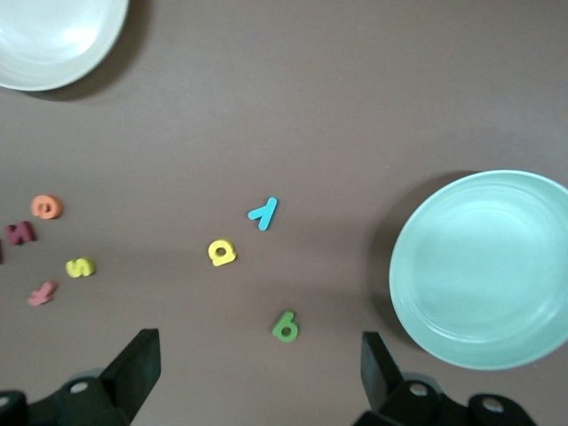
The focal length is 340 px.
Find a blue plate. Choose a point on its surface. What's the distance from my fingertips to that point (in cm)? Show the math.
Where the fingertips would meet: at (263, 339), depth ≈ 16.4 cm
Blue plate: at (480, 259), depth ≈ 34.3 cm
Ahead = object depth - fingertip depth = 34.3 - 16.4 = 17.9 cm
Right of the fingertips ≈ 20.6 cm
Down from the fingertips ≈ -1.4 cm
Total distance = √(ahead² + right² + down²) = √(17.9² + 20.6² + (-1.4)²) = 27.3 cm
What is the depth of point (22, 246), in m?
0.37
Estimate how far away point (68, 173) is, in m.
0.36
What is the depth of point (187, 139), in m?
0.34
